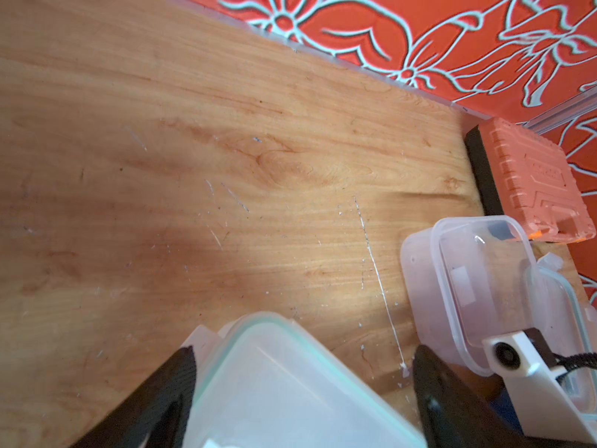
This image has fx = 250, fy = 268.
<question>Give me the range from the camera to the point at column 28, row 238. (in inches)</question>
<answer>6.2</answer>
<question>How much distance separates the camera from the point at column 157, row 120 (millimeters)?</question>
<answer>212</answer>
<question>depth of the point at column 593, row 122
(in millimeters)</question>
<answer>554</answer>
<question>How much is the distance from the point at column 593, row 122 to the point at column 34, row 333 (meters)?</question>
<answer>0.959</answer>
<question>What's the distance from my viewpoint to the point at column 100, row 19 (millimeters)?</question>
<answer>213</answer>
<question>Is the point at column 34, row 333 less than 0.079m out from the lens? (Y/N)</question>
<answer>N.</answer>
